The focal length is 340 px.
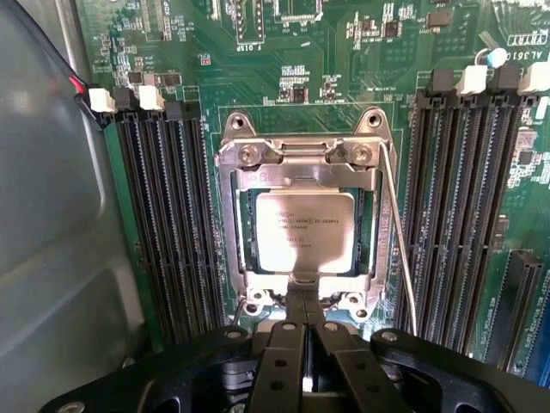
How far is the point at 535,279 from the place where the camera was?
143 mm

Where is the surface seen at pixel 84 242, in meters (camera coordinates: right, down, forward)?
(-0.083, 0.014, 0.147)

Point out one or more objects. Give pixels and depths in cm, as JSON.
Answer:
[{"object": "motherboard", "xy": [259, 77], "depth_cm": 13.6}]

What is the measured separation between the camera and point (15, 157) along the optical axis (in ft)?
0.368

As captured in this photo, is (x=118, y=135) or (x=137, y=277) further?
(x=137, y=277)

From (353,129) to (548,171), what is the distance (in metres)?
0.080

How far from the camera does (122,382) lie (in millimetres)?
80

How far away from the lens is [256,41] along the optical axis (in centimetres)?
13.1

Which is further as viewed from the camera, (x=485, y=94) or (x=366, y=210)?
(x=366, y=210)

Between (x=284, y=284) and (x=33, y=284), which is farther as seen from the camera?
(x=284, y=284)

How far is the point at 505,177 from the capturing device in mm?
135

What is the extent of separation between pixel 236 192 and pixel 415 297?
97 millimetres

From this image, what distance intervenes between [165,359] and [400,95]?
123 mm

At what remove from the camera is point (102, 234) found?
0.159 m

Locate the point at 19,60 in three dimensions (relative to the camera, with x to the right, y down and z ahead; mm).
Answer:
(-86, -51, 113)

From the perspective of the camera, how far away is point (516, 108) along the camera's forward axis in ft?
0.403

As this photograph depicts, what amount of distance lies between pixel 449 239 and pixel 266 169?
3.35 inches

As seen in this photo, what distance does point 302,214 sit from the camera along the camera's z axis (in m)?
0.147
